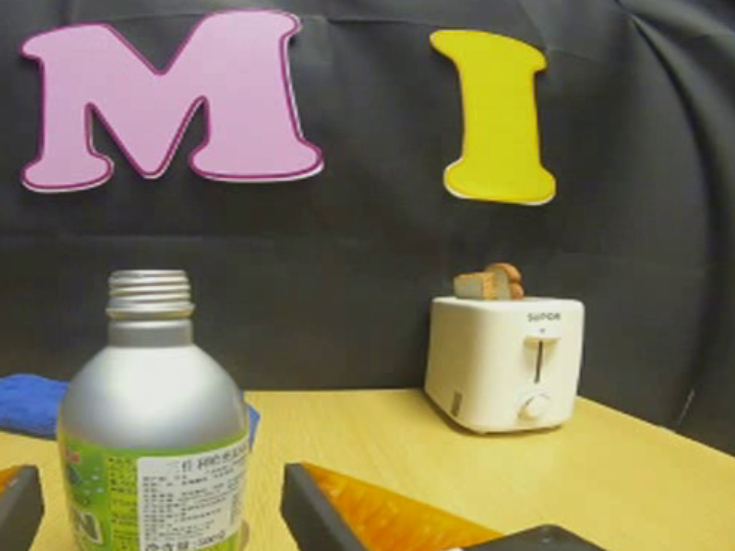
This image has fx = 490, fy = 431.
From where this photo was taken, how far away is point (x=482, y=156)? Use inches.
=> Close to 24.2 in.
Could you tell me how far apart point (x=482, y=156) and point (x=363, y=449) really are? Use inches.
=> 17.0 in
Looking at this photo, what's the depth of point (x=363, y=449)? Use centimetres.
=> 44.1 cm from the camera.
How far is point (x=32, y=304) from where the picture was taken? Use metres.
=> 0.500 m from the camera.
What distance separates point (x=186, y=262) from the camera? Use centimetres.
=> Somewhere near 54.9 cm.
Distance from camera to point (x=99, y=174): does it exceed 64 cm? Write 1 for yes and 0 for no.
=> 0
